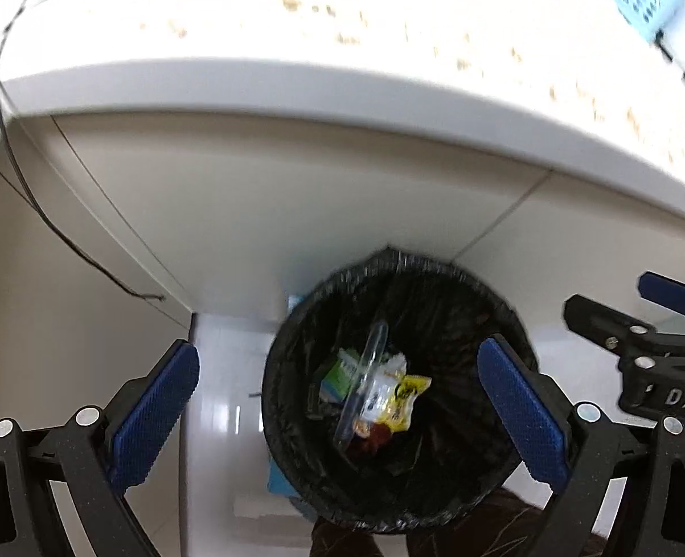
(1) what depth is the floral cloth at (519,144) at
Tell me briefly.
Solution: I don't see a floral cloth.
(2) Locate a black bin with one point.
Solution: (460,272)
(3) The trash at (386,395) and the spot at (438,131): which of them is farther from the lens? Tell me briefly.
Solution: The trash at (386,395) lies farther out.
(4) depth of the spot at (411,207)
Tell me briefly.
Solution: It's about 29.6 centimeters away.
